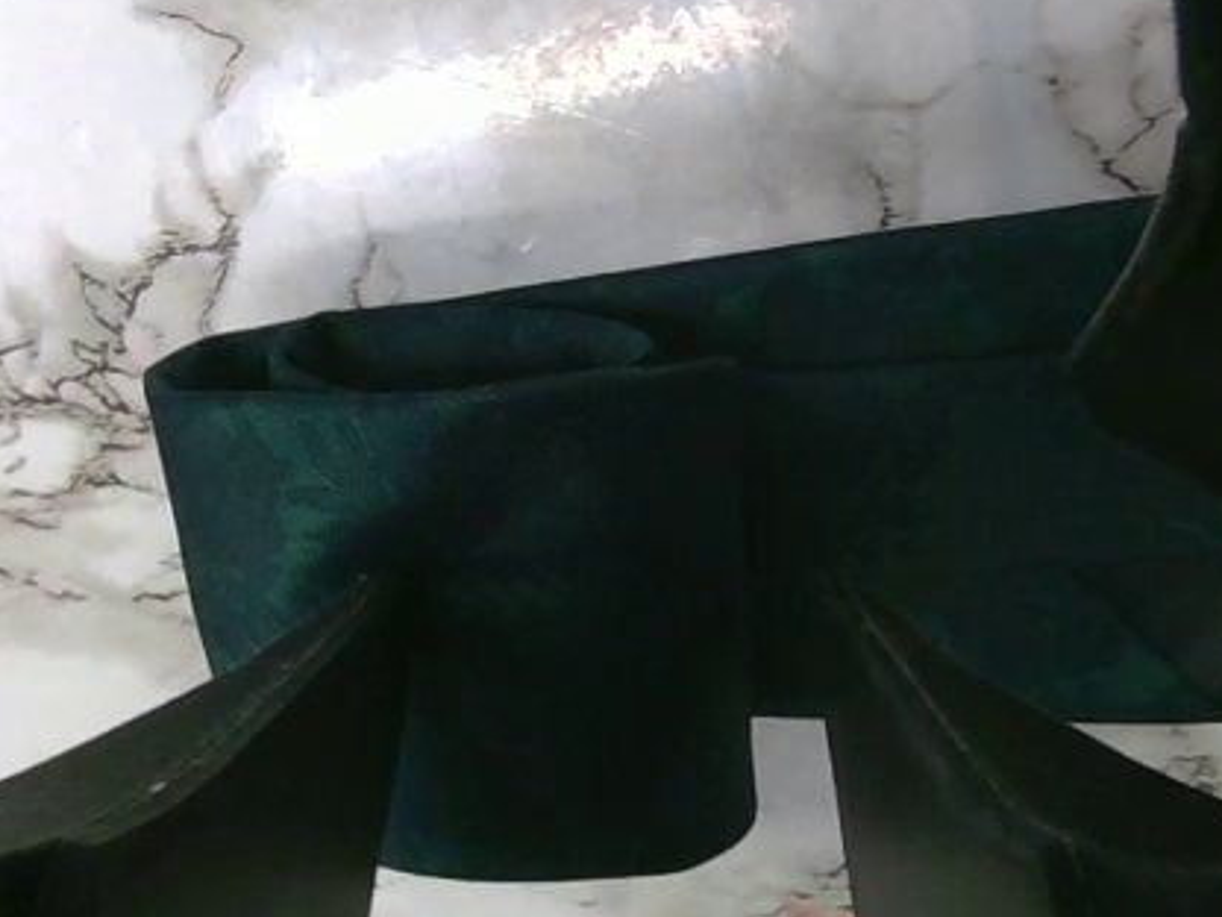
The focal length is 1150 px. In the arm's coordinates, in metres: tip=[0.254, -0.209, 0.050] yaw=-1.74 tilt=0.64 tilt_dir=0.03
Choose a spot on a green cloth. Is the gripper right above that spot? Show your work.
Green cloth: at (612, 477)
Spot straight below the gripper: (607, 608)
Gap right in the image: about 0.003 m
Gap up in the image: about 0.020 m
Image right, in the arm's axes = (cos(yaw), sin(yaw)) = (cos(-1.74), sin(-1.74)) = (-0.168, -0.986)
Image up, in the arm's axes = (-sin(yaw), cos(yaw)) = (0.986, -0.168)
Move = gap right * image right + gap up * image up = 0.003 * (-0.168, -0.986) + 0.020 * (0.986, -0.168) = (0.019, -0.006) m
New position = tip + move = (0.254, -0.209) + (0.019, -0.006) = (0.273, -0.215) m
Length of the move = sqrt(0.019^2 + (-0.006)^2) = 0.01992 m
Lined up (within 0.02 m)? 0.01992 < 0.02, so yes
